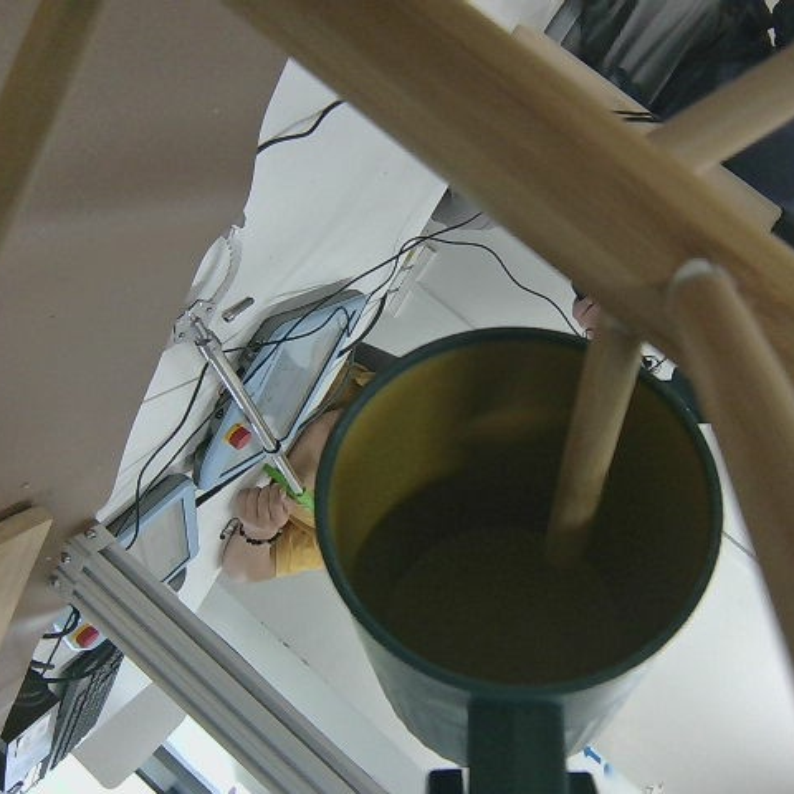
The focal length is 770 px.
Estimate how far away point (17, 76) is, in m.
0.126
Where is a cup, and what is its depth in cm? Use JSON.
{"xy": [505, 654], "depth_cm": 18.6}
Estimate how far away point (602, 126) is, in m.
0.114
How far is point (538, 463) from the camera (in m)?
0.193
